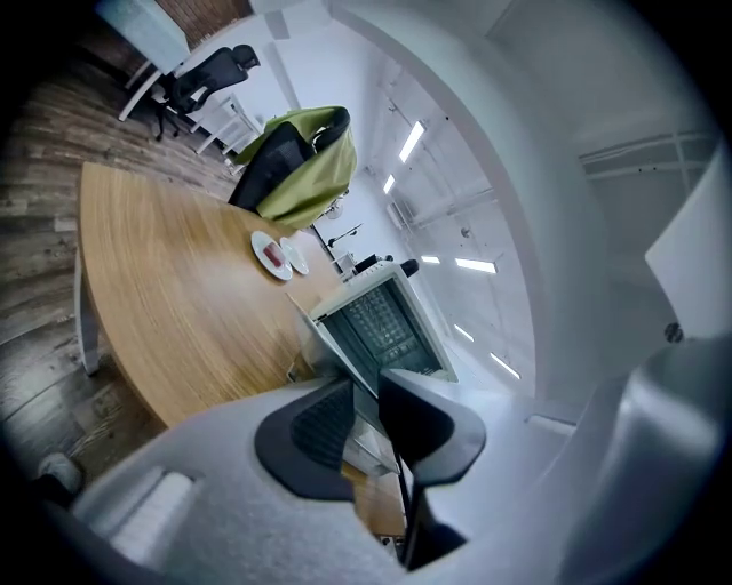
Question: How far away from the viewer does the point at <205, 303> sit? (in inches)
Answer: 7.2 inches

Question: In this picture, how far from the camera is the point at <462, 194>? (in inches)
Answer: 112.9 inches

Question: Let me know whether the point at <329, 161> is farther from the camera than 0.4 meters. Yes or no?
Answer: yes

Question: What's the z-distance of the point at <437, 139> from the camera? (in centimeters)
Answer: 240.6 centimeters

